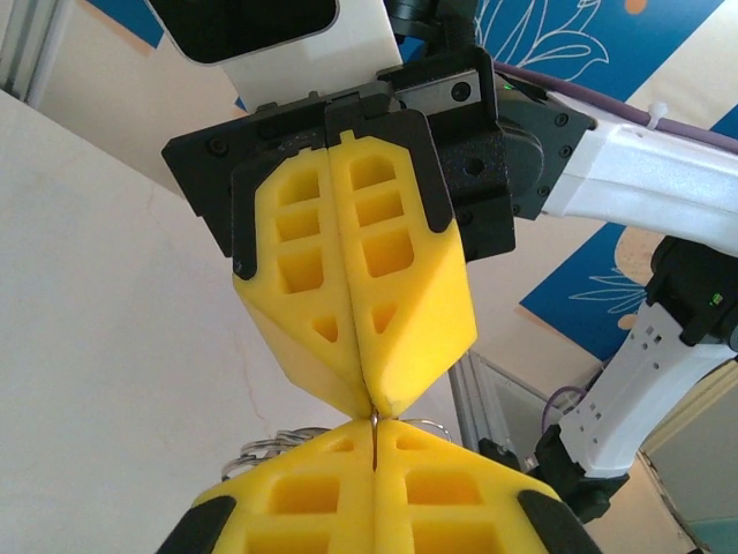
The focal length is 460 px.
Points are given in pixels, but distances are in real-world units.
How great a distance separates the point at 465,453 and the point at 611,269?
77.1 cm

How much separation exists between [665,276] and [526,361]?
50.6cm

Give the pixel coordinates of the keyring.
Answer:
(374, 423)

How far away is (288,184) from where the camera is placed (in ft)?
0.37

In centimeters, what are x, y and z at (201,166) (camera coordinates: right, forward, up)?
(-5.1, 13.7, 3.3)

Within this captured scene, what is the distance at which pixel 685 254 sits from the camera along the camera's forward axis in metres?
0.36

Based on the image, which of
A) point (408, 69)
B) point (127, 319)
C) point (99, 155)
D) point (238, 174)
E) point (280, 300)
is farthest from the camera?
point (99, 155)

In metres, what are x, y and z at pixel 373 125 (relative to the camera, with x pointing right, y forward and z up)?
(0.001, 0.116, 0.039)

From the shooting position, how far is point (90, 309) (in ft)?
1.30

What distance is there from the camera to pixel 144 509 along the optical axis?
1.025ft

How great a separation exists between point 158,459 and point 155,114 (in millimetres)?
468

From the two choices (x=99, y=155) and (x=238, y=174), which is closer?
(x=238, y=174)

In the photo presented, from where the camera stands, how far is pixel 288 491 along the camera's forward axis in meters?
0.07

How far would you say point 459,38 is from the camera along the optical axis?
18.9 cm

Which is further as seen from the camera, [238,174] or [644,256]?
[644,256]

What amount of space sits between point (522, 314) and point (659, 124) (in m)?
0.56

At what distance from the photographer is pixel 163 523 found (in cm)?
31.3

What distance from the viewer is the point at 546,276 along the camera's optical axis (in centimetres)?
75.2
